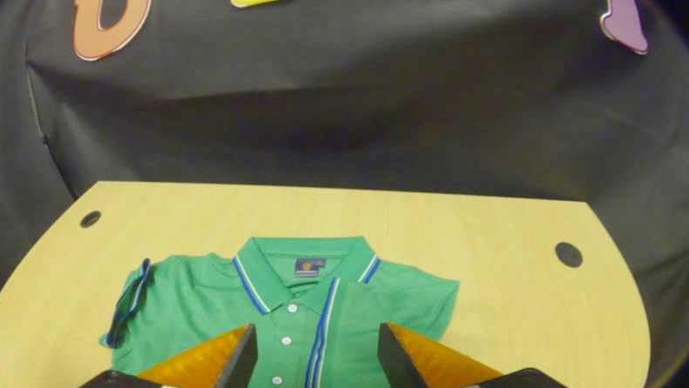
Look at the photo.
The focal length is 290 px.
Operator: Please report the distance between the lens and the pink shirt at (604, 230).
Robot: Pink shirt not found
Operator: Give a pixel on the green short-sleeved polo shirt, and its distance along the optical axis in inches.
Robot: (295, 324), 9.6 in
